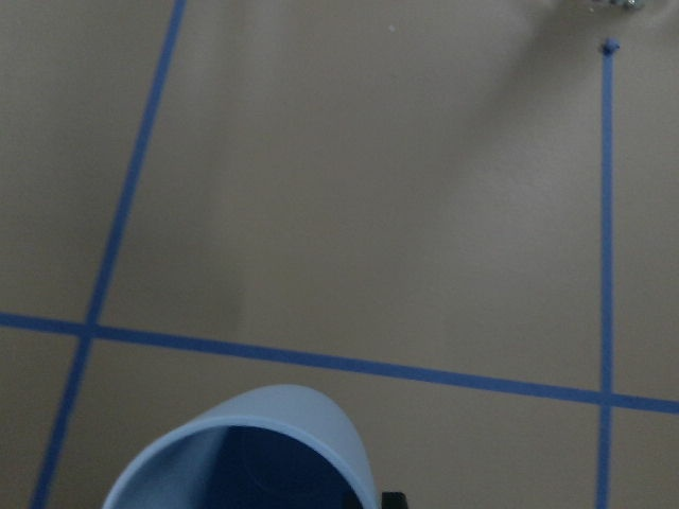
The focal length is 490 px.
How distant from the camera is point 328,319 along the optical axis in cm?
38.1

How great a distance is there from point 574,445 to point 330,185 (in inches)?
10.95

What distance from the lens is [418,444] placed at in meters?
0.37

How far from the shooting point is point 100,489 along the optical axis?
13.43 inches

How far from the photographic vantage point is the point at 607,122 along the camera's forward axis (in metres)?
0.44

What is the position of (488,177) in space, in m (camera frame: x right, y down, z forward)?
(0.126, -0.068, 0.419)

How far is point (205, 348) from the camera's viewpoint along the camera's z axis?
367mm

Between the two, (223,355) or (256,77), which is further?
(256,77)

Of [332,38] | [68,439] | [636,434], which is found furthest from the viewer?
[332,38]

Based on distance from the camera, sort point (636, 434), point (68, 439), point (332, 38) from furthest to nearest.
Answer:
point (332, 38), point (636, 434), point (68, 439)

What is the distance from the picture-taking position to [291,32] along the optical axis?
43.5 centimetres

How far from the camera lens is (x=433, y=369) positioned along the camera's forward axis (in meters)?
0.38

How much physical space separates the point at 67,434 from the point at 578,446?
1.236 feet

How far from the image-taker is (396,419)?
1.212 feet

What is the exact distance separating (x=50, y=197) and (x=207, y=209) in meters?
0.12

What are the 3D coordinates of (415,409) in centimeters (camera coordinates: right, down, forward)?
(5.7, 11.5, 37.2)

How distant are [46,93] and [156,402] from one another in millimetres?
267

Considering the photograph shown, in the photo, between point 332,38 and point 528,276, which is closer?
point 528,276

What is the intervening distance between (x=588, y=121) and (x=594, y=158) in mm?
36

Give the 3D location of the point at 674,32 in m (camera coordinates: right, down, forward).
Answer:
(0.321, -0.216, 0.469)

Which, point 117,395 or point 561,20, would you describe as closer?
point 117,395

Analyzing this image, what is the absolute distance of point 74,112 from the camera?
40.2 centimetres

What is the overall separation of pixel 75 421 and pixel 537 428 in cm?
34.0
